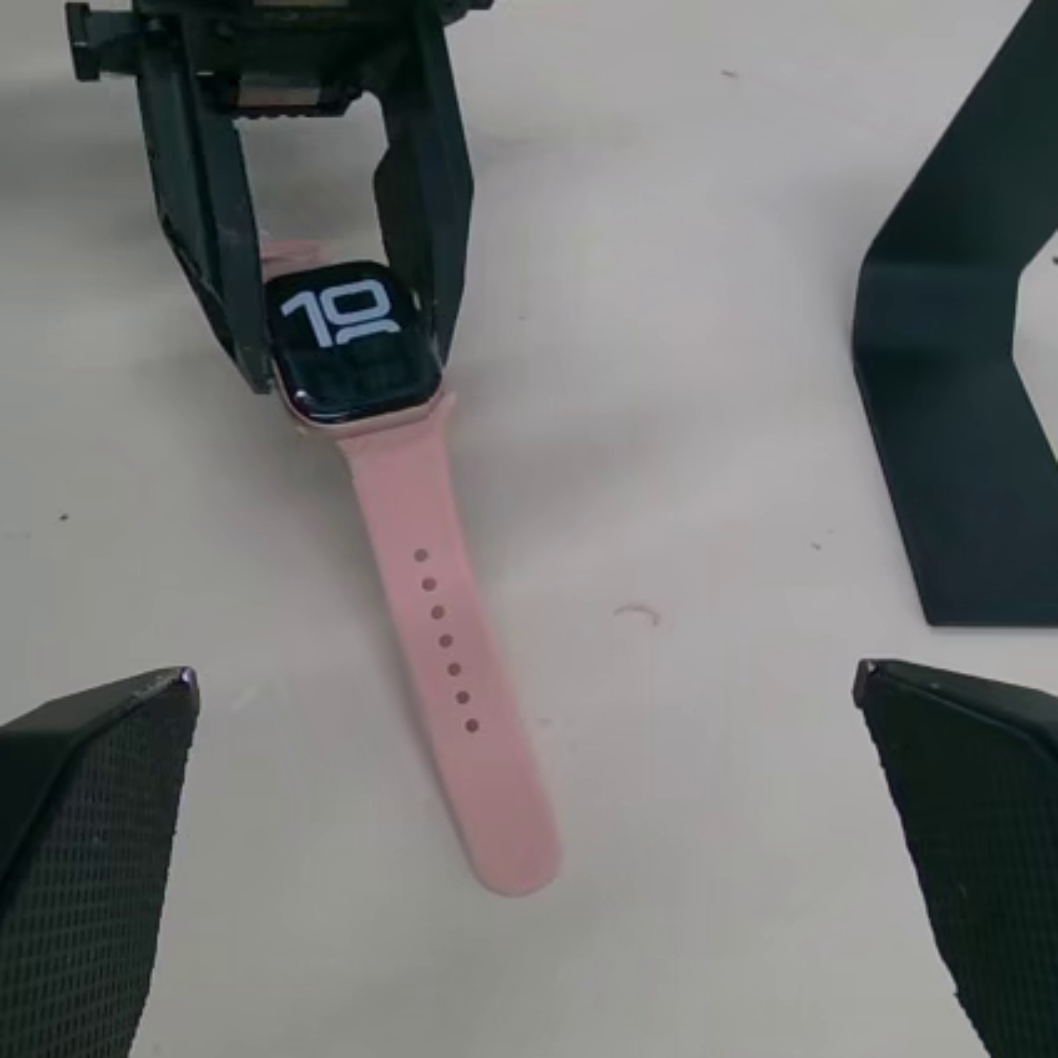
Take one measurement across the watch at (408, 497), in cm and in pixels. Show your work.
True span ~ 14.4 cm
Edges: (308, 245), (558, 870)
Span in pixels = sqrt((558 - 308)**2 + (870 - 245)**2) = 673 px
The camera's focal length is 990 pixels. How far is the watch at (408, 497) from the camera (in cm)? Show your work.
Depth = focal length * true span / span in pixels = 990 * 14.4 / 673 = 21.2 cm
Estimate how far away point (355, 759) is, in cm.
22.1
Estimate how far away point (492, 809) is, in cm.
21.7
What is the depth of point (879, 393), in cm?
29.2
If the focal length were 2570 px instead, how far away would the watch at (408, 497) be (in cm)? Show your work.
Depth = focal length * true span / span in pixels = 2570 * 14.4 / 673 = 55.0 cm
